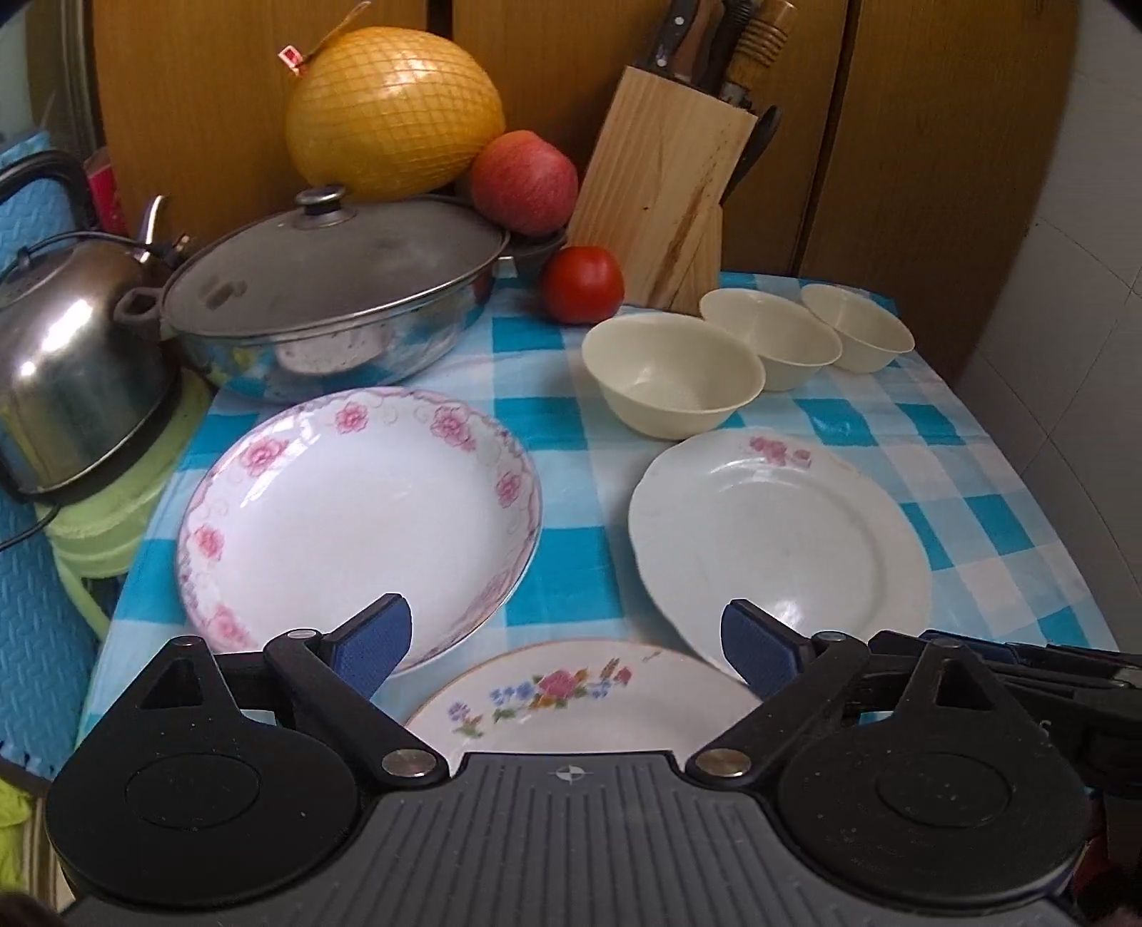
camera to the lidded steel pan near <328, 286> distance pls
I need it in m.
0.280 meters

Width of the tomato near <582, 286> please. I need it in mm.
68 millimeters

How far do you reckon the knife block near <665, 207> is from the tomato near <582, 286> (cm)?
10.4 centimeters

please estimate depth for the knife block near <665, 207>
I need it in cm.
40.0 centimeters

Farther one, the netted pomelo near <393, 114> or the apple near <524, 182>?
the apple

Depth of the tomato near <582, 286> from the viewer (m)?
0.398 meters

